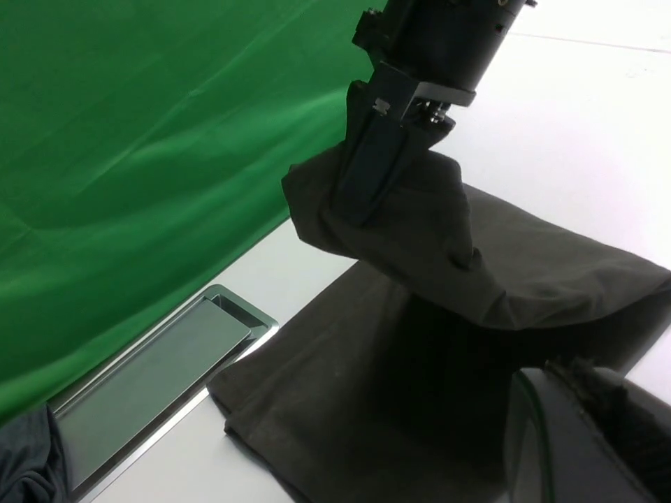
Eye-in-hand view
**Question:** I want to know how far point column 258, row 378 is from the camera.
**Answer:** About 21.2 in from the camera.

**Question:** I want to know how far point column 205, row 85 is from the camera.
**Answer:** About 23.8 in from the camera.

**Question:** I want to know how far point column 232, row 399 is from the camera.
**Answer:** About 20.8 in from the camera.

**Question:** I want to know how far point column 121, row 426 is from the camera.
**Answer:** About 21.6 in from the camera.

